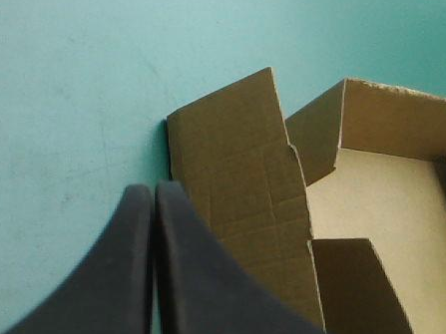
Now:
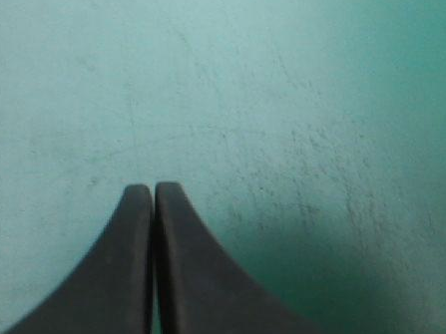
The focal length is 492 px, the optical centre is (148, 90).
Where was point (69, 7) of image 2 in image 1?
[48, 42]
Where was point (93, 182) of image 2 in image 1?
[66, 200]
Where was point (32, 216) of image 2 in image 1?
[9, 230]
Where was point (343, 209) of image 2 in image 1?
hidden
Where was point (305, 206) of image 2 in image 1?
hidden
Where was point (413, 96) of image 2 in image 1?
hidden
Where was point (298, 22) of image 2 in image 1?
[263, 53]
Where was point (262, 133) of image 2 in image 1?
hidden
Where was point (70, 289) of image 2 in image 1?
on the gripper
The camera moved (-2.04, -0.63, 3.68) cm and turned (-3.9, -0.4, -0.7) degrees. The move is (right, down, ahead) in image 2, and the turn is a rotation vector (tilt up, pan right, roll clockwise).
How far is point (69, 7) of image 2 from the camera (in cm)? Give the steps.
Match in image 1: (48, 42)
Lens distortion: small
Without the rotation = (48, 42) rotated by (3.9, 0.4, 0.7) degrees = (51, 7)
Parallax in x = 51 - 69 = -18 px
Pixels from centre = 51 - 148 = -97 px
Depth = (focal length * move right - pixels from centre * move ahead) / parallax = (492 * (-2.04) - (-97) * 3.68) / (-18) = (-1003.68 - (-356.96)) / (-18) = -646.72 / (-18) = 35.9 cm
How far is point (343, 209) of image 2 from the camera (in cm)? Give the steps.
Match in image 1: hidden, so can't triangulate
Depth by eye: about 40.1 cm
